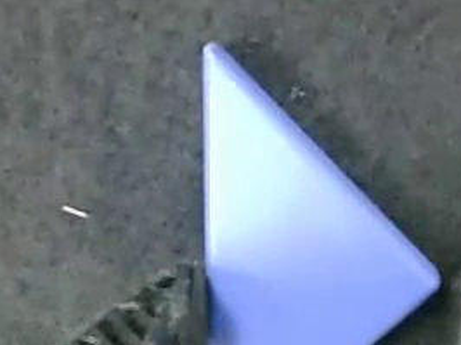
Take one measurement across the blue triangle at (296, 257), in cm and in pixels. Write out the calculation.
True size ≈ 3.2 cm
Opposite edges: (207, 258), (422, 256)
Size in pixels = √((422 − 207)² + (258 − 256)²) = 215 px
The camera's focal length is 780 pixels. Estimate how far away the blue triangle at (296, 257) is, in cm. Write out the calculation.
Depth = focal length × true size / size in pixels = 780 × 3.2 / 215 = 11.6 cm
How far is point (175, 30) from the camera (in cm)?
13.0
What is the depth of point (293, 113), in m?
0.13
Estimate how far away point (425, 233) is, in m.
0.13
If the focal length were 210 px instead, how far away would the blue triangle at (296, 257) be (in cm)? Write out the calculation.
Depth = focal length × true size / size in pixels = 210 × 3.2 / 215 = 3.1 cm
